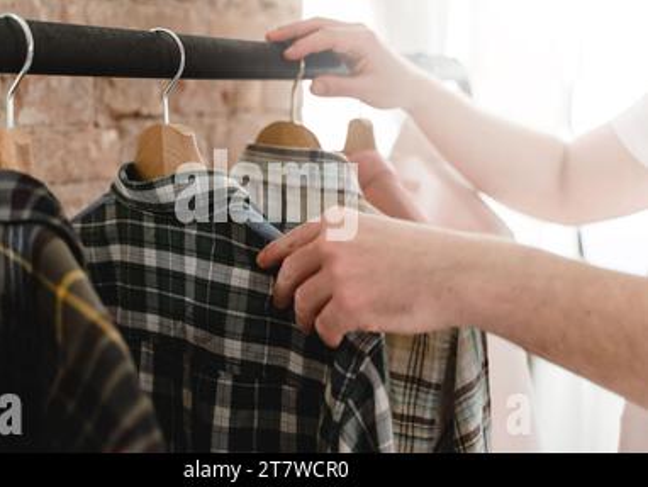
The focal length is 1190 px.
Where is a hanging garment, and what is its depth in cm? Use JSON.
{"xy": [224, 328], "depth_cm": 100.7}
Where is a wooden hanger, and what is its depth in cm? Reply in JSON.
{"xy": [11, 136], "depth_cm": 87.9}
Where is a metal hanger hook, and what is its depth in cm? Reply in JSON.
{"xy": [24, 67], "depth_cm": 88.0}
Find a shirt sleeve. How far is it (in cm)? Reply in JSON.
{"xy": [92, 369], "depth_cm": 75.2}
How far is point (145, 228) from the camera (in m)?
1.014
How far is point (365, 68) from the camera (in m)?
1.302
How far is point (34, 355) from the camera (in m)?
0.840
